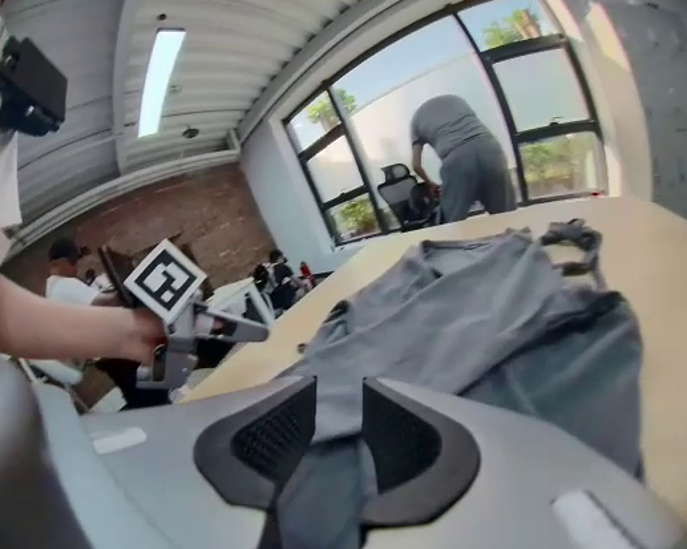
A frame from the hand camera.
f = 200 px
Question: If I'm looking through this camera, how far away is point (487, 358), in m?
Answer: 0.15

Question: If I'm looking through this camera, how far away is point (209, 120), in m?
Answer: 2.02

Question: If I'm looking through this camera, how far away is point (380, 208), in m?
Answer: 2.48

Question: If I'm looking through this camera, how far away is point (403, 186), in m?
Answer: 1.69

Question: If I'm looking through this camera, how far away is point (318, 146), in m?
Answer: 2.52

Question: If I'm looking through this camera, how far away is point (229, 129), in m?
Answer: 2.49

